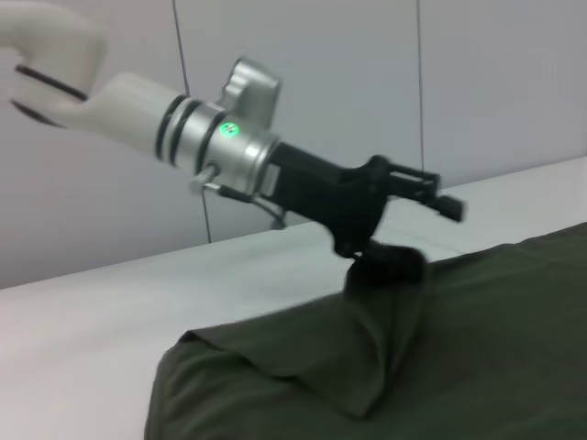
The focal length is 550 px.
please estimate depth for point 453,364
40.8 cm
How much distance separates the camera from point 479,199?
89.8 cm
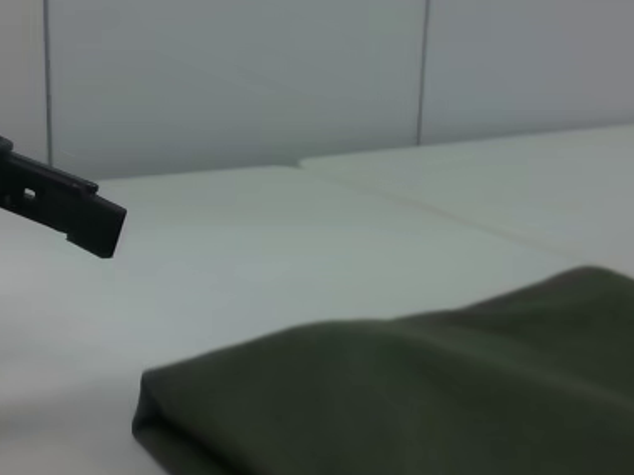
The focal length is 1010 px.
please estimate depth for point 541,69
112.9 cm
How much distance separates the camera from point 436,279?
60.9 cm
